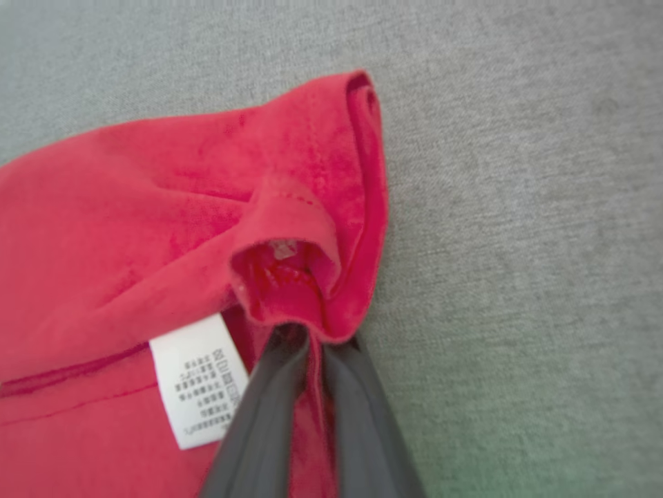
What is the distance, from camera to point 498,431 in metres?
0.080

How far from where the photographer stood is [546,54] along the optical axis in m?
0.100

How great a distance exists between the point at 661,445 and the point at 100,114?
21.6 cm

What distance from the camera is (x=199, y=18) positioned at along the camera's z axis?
150 mm

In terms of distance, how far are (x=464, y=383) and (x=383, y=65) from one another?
0.099 m

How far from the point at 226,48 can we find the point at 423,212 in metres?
0.108

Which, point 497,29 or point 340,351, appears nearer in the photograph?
point 340,351

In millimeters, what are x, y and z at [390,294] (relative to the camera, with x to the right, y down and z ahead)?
(16, 12, 93)

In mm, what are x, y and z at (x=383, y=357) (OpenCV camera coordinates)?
(14, 28, 90)

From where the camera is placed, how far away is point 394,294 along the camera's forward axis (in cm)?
9.2

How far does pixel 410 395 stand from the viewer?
8.6cm

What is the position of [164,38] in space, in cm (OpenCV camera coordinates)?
(-7.8, -9.8, 15.2)

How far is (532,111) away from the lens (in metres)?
0.096

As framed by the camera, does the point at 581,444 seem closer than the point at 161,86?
Yes

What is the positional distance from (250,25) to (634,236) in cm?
15.0

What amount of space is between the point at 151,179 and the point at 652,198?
0.453ft

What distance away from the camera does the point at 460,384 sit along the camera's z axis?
3.32 inches

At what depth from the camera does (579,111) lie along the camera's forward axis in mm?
93

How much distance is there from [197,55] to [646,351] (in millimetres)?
178

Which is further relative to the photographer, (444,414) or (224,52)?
(224,52)

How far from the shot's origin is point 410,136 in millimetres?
103
